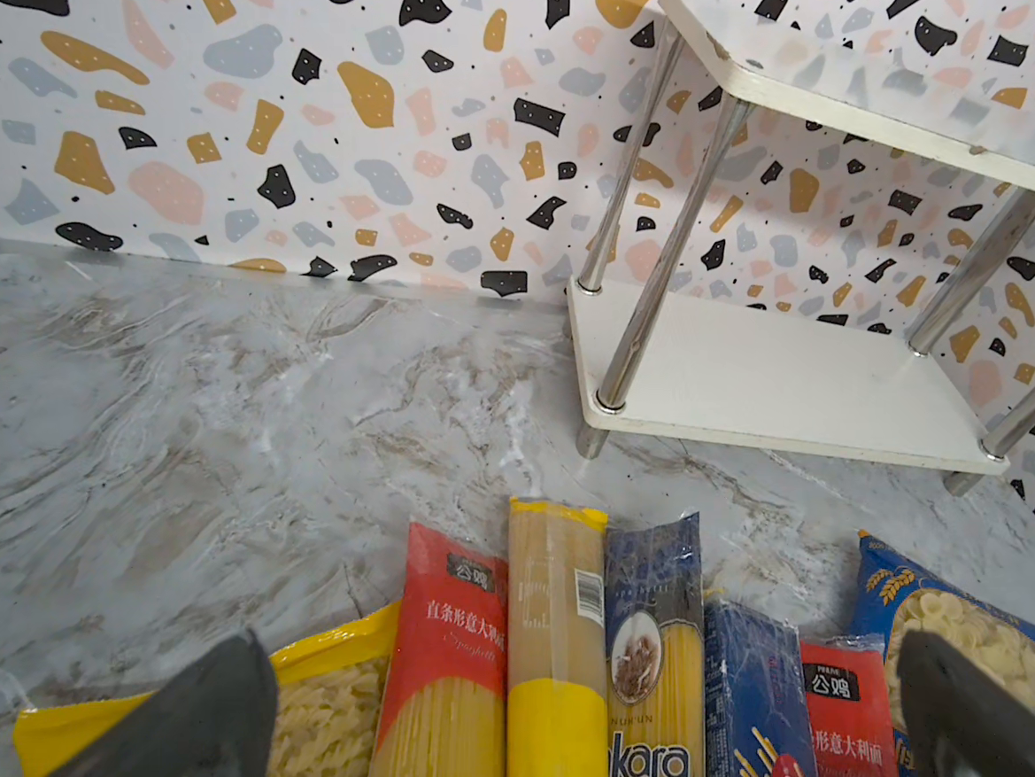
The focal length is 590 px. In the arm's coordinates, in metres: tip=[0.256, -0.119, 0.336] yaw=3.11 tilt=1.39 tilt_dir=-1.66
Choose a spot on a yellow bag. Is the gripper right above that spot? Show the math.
Yellow bag: pixel (333, 665)
Going straight down, the gripper lands: below the picture
Gap right in the picture ≈ -0.066 m
Gap up in the picture ≈ 0.127 m
Picture right, in the arm's axes = (cos(yaw), sin(yaw)) = (cos(3.11), sin(3.11)) = (-1.000, 0.032)
Picture up, in the arm's axes = (-sin(yaw), cos(yaw)) = (-0.032, -1.000)
Move = gap right * picture right + gap up * picture up = -0.066 * (-1.000, 0.032) + 0.127 * (-0.032, -1.000) = (0.062, -0.129) m
Goal = tip + move = (0.256, -0.119) + (0.062, -0.129) = (0.318, -0.248) m
Length of the move = sqrt(0.062^2 + (-0.129)^2) = 0.143 m
Lined up (within 0.02 m)? 0.143 >= 0.02, so no
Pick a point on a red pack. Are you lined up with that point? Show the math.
Red pack: pixel (451, 635)
Going straight down, the gripper lands: below the picture
Gap right in the picture ≈ -0.003 m
Gap up in the picture ≈ 0.143 m
Picture right, in the arm's axes = (cos(yaw), sin(yaw)) = (cos(3.11), sin(3.11)) = (-1.000, 0.032)
Picture up, in the arm's axes = (-sin(yaw), cos(yaw)) = (-0.032, -1.000)
Move = gap right * picture right + gap up * picture up = -0.003 * (-1.000, 0.032) + 0.143 * (-0.032, -1.000) = (-0.002, -0.143) m
Goal = tip + move = (0.256, -0.119) + (-0.002, -0.143) = (0.254, -0.262) m
Length of the move = sqrt((-0.002)^2 + (-0.143)^2) = 0.143 m
Lined up (within 0.02 m)? 0.143 >= 0.02, so no
